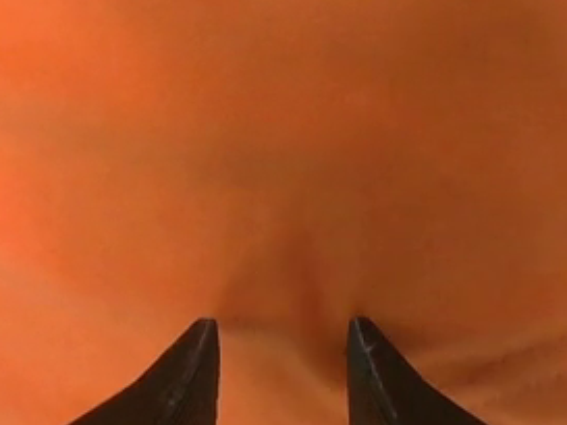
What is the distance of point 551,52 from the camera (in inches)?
4.43

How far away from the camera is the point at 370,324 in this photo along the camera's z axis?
140 mm

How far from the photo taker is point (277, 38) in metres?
0.124

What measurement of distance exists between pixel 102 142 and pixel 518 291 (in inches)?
3.02

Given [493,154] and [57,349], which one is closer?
[493,154]

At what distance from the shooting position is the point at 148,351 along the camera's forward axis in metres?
0.174

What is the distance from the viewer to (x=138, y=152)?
145mm

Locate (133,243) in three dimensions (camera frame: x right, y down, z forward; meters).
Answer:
(-0.029, 0.006, 0.157)

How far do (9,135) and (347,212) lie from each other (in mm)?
66

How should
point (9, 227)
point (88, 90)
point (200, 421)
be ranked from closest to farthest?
point (200, 421) < point (88, 90) < point (9, 227)

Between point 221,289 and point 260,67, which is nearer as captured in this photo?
point 260,67

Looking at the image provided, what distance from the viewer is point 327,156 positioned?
0.133 meters

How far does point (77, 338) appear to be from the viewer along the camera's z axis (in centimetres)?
18.2

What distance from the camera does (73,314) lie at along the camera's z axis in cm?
17.9

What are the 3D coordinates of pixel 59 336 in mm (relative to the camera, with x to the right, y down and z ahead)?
(-51, 28, 185)

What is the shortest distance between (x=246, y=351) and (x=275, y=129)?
5.1 centimetres

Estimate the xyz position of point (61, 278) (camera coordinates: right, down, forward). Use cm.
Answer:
(-4.7, 1.4, 17.1)

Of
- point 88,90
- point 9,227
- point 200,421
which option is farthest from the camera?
point 9,227

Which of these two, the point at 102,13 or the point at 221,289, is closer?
the point at 102,13

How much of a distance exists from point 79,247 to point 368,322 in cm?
6.1

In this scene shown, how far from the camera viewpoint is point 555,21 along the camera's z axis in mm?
110

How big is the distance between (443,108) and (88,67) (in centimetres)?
6.0
